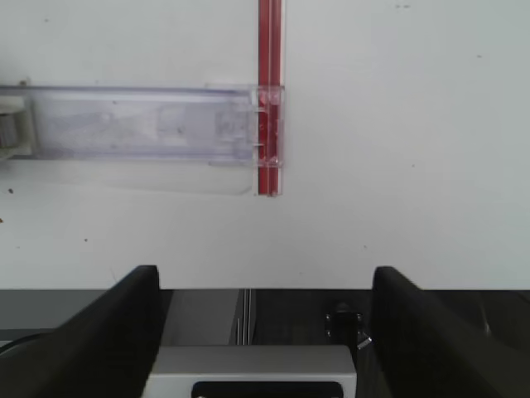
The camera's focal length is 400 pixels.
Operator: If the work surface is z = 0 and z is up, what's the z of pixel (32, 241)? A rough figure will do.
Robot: ~0 inches
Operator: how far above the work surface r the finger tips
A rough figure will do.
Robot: ~4 inches
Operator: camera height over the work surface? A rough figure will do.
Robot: ~8 inches
